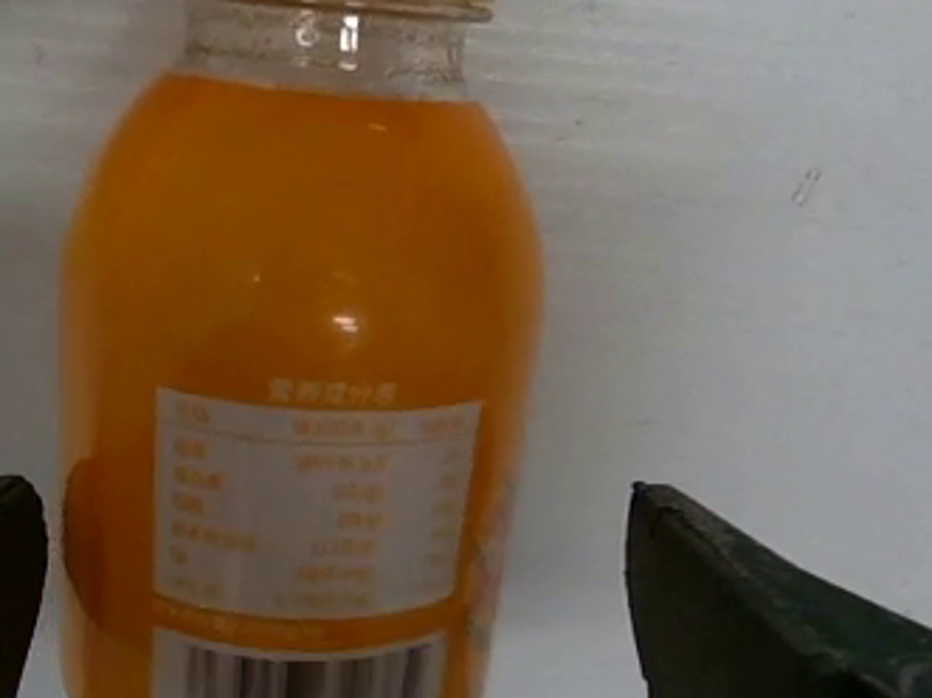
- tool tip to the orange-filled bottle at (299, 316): 0.044 m
